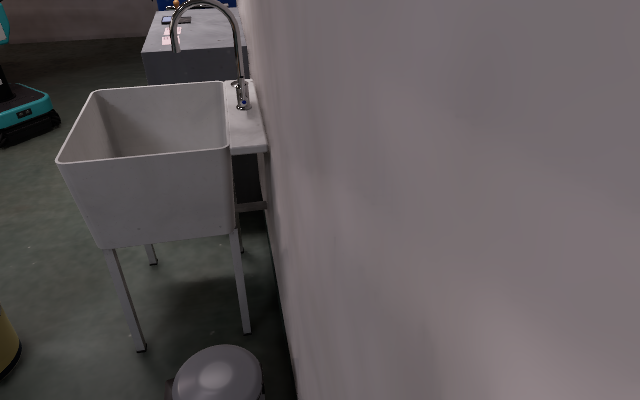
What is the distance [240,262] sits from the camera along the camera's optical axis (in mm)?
1642

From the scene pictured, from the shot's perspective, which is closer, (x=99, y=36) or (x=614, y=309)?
(x=614, y=309)

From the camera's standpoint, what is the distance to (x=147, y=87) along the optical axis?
1.74 m

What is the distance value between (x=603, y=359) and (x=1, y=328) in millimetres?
1992

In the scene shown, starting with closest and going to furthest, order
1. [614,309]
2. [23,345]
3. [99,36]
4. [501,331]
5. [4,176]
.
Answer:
1. [614,309]
2. [501,331]
3. [23,345]
4. [4,176]
5. [99,36]

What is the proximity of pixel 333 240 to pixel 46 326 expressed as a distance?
1.85 metres

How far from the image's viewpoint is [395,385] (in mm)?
335

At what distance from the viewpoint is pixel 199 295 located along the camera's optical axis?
202.4 centimetres

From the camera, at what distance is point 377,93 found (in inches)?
11.68

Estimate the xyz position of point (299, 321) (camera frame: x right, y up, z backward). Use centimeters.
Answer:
(-4.8, -28.6, -107.7)

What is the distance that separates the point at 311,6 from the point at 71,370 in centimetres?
175.7

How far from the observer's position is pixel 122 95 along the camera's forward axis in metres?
1.74

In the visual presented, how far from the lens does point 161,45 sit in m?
2.03

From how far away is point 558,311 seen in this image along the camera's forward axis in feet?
0.47

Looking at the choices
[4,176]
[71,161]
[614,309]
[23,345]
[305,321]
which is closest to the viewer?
[614,309]

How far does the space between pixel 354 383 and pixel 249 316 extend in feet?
4.93

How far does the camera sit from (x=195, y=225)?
149.7 centimetres

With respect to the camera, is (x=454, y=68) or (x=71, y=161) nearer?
(x=454, y=68)

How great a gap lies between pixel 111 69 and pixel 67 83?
1.466 feet

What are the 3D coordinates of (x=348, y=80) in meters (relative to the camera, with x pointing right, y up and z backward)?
(0.023, 0.095, -0.366)

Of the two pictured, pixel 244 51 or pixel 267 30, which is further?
pixel 244 51

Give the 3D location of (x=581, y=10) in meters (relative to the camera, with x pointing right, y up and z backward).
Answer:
(0.068, 0.050, -0.120)

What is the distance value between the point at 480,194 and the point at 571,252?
0.171ft
